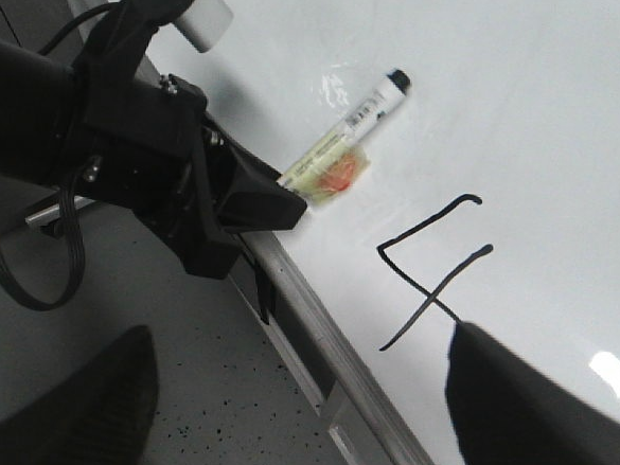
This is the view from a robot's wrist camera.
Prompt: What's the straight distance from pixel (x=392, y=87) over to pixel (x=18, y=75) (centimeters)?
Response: around 18.6 centimeters

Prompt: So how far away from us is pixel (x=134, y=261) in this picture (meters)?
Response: around 1.302 meters

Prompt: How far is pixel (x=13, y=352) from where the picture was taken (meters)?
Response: around 1.200 meters

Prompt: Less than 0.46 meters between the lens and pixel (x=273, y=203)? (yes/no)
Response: yes

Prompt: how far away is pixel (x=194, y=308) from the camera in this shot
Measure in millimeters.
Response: around 1239 millimeters

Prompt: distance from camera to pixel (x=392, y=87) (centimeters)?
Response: around 29.3 centimeters

